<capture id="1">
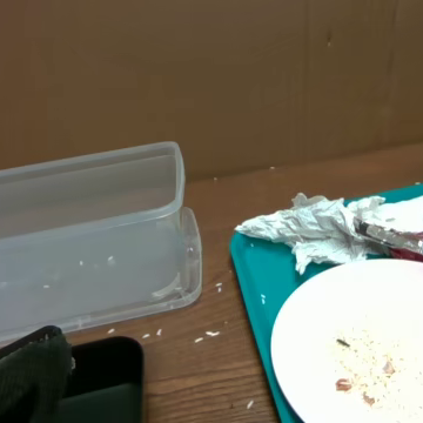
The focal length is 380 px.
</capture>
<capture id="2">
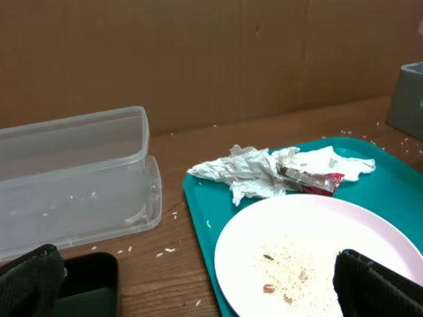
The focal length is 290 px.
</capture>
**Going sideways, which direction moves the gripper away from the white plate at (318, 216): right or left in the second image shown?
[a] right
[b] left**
b

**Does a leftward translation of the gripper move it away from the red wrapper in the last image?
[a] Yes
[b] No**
a

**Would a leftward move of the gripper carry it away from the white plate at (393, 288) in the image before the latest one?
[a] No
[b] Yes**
b

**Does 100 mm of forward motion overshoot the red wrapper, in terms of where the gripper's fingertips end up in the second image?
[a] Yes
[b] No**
b

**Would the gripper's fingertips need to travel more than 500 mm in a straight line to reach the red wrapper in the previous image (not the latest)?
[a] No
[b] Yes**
a

